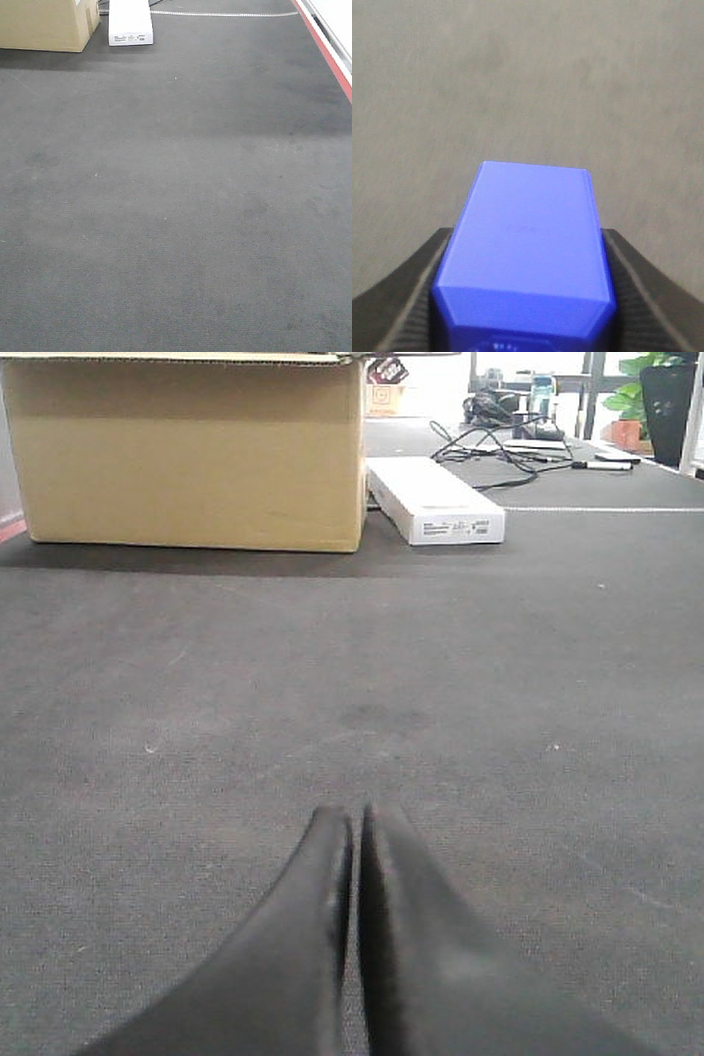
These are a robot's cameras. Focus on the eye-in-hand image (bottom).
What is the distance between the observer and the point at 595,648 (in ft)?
2.080

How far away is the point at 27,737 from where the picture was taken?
1.671ft

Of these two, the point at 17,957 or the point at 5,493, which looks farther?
the point at 5,493

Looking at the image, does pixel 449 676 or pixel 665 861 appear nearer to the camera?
pixel 665 861

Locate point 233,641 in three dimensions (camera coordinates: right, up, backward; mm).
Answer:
(-114, 61, -702)

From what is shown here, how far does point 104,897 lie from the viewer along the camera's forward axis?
36.4 cm

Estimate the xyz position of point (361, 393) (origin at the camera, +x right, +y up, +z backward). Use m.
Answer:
(0.011, 0.351, -0.809)

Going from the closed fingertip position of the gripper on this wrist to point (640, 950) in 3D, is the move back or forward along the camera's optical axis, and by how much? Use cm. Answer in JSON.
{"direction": "forward", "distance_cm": 18.8}

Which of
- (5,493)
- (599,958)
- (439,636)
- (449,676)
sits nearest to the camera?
(599,958)

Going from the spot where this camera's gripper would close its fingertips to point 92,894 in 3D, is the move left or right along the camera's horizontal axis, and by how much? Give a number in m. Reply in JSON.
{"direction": "left", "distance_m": 0.130}

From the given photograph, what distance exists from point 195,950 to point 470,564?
0.629 m

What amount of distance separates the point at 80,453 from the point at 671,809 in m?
0.854

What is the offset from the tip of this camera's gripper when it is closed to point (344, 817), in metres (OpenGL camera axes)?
(-0.003, 0.006, 0.003)

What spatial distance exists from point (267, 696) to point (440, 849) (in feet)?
0.539

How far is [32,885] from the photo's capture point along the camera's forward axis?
37.2cm

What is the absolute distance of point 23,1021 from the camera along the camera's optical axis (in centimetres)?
30.1

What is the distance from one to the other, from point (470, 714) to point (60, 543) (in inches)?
29.09

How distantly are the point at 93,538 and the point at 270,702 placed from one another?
64.7 cm

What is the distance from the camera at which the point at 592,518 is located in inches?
38.58

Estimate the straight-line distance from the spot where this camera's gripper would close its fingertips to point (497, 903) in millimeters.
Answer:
237

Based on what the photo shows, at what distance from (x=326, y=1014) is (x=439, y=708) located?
0.460 m

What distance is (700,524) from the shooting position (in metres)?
0.963

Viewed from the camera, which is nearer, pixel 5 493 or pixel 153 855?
pixel 153 855

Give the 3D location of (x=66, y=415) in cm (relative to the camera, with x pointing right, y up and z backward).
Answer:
(-36.2, 36.7, -92.0)

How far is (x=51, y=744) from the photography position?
19.70 inches

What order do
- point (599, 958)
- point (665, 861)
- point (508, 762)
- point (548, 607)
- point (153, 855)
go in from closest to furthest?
point (599, 958) → point (665, 861) → point (153, 855) → point (508, 762) → point (548, 607)

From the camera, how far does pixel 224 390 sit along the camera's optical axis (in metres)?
0.889
